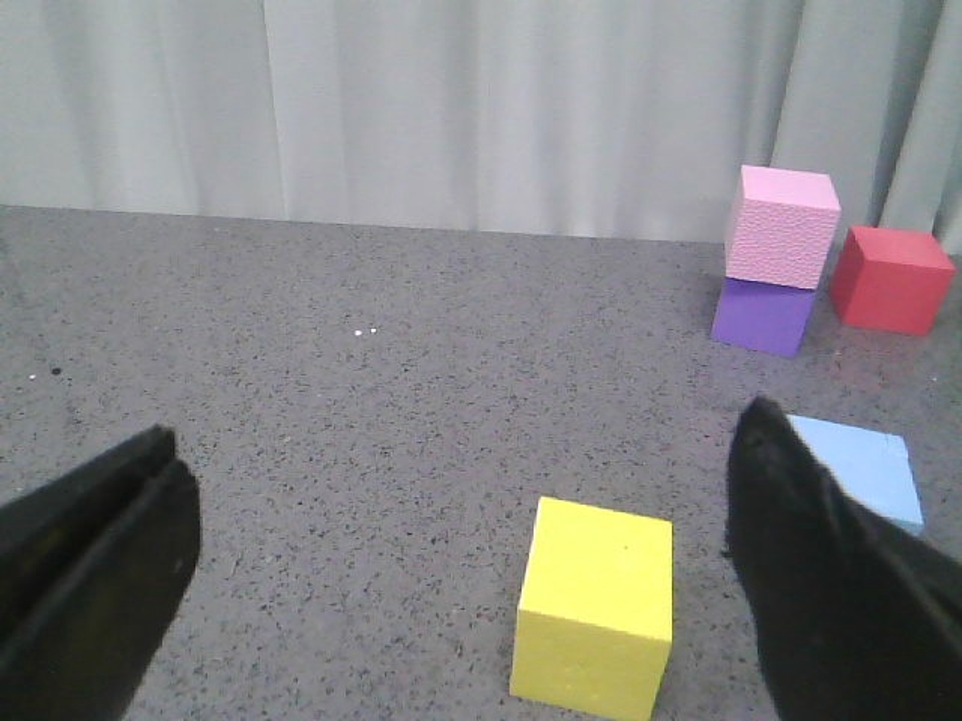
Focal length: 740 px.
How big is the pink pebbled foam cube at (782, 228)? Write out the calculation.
True span ≈ 8.4 cm
Opposite edges: (774, 282), (791, 169)
Span in pixels = √((791 - 774)² + (282 - 169)²) = 114 px
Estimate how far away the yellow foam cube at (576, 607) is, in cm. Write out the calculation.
True span ≈ 5.9 cm
Opposite edges: (520, 596), (671, 626)
Span in pixels = √((671 - 520)² + (626 - 596)²) = 154 px
Distance = focal length · true span / span in pixels = 740 · 5.9 / 154 = 28.4 cm
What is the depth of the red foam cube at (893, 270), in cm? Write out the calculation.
True span ≈ 7.8 cm
Opposite edges: (885, 329), (899, 231)
Span in pixels = √((899 - 885)² + (329 - 231)²) = 99 px
Distance = focal length · true span / span in pixels = 740 · 7.8 / 99 = 58.3 cm
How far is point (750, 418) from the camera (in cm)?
9.7
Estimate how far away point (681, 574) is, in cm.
37.9
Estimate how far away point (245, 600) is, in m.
0.361
